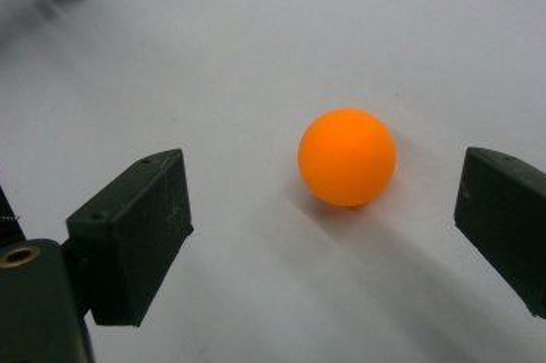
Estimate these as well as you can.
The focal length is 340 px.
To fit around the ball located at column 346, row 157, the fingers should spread 38 millimetres.
